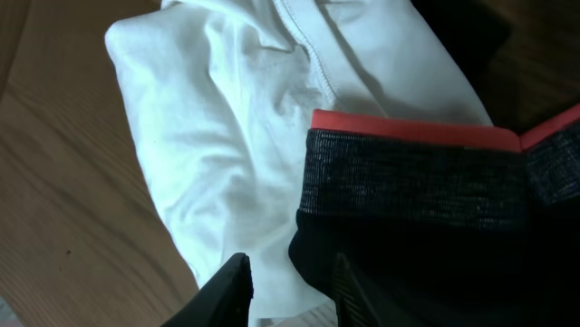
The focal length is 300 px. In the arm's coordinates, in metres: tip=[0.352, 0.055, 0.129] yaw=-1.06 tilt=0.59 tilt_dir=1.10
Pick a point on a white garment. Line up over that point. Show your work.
White garment: pixel (230, 64)
Going straight down, the gripper lands at: (353, 211)
Offset right in the picture ~ -0.058 m
Offset up in the picture ~ 0.092 m
Picture right, in the arm's axes = (cos(yaw), sin(yaw)) = (cos(-1.06), sin(-1.06)) = (0.489, -0.872)
Picture up, in the arm's axes = (-sin(yaw), cos(yaw)) = (0.872, 0.489)
Move = offset right * picture right + offset up * picture up = -0.058 * (0.489, -0.872) + 0.092 * (0.872, 0.489) = (0.052, 0.096) m
Target = tip + move = (0.352, 0.055) + (0.052, 0.096) = (0.404, 0.151) m
Length of the move = sqrt(0.052**2 + 0.096**2) = 0.109 m
Lined up already (within 0.02 m)? 0.109 >= 0.02, so no
